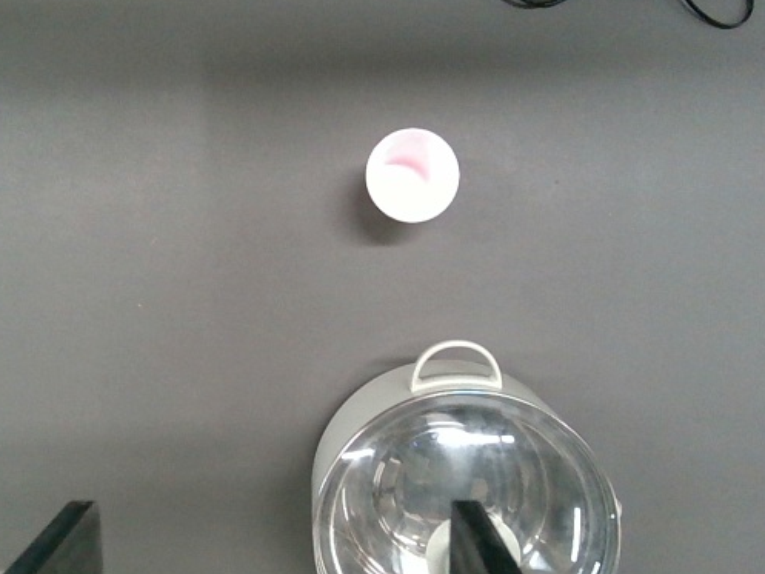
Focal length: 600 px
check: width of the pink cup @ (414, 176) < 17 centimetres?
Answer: Yes.
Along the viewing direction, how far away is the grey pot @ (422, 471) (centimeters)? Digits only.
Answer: 58.0
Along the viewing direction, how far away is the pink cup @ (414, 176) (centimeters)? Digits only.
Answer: 55.3
